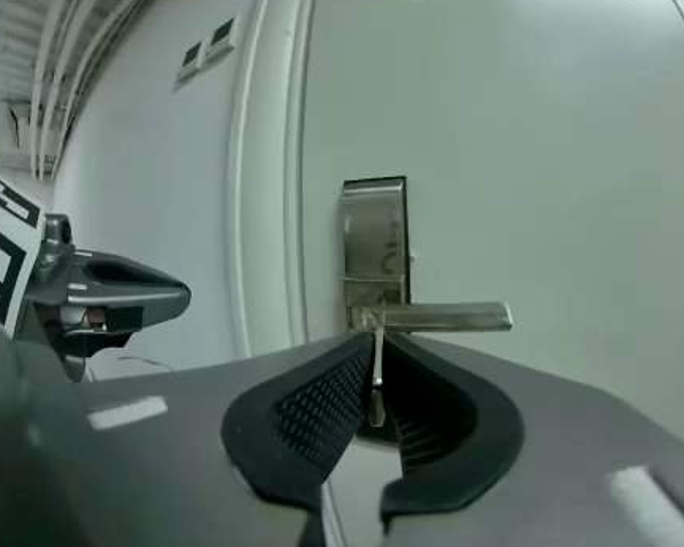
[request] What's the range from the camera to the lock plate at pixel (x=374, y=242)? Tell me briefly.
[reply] Close to 23 cm.
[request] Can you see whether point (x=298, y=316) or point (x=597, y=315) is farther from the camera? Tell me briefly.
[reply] I'd go with point (x=298, y=316).
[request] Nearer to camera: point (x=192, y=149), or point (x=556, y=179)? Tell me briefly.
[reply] Point (x=556, y=179).
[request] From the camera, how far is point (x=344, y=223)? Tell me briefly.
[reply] Roughly 25 cm.
